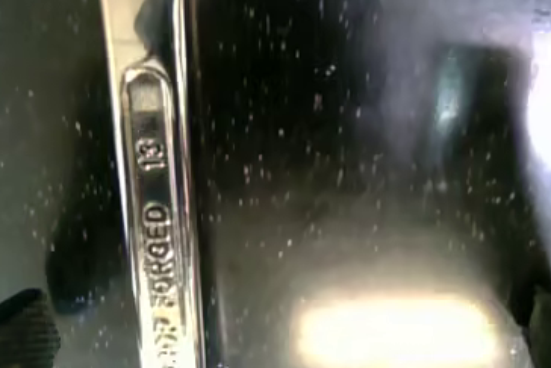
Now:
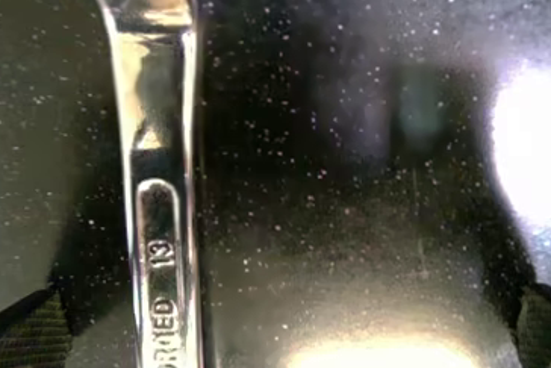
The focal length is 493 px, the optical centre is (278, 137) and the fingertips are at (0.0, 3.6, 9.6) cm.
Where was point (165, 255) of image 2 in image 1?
[156, 156]
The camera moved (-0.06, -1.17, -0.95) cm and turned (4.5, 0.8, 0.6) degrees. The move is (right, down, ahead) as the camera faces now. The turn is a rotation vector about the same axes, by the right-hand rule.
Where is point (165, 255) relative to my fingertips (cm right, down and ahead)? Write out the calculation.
Match in image 1: (156, 156)
Lens distortion: small
With the camera's turn undone = (156, 156) rotated by (-4.5, -0.8, -0.6) degrees = (148, 196)
Shift in y = 196 - 255 = -59 px
Pixels from centre = 196 - 137 = 59 px
Depth = (focal length * move down - pixels from centre * move ahead) / shift = (493 * (-1.17) - 59 * (-0.95)) / (-59) = (-576.81 - (-56.05)) / (-59) = -520.76 / (-59) = 8.8 cm
Right of the camera = (x - centre x) * depth / focal length = (165 - 278) * 8.8 / 493 = -2.0 cm
Down from the camera = (y - centre y) * depth / focal length = (255 - 137) * 8.8 / 493 = 2.1 cm
From the fingertips = (right, down, depth) - fingertips = (-2.0, 2.1, 8.8) - (0.0, 3.6, 9.6) = (-2.0, -1.5, -0.8) cm
Between the fingers? maybe
